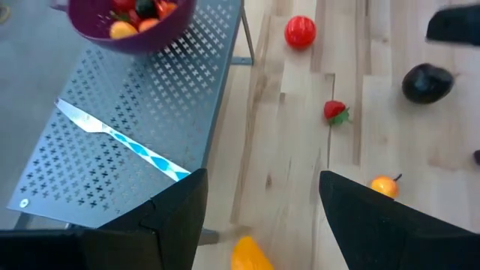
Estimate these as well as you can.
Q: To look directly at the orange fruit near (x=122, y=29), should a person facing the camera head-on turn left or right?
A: right
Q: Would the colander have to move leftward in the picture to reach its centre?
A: no
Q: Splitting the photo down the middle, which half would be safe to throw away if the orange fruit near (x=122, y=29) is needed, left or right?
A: right
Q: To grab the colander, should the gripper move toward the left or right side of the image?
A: left
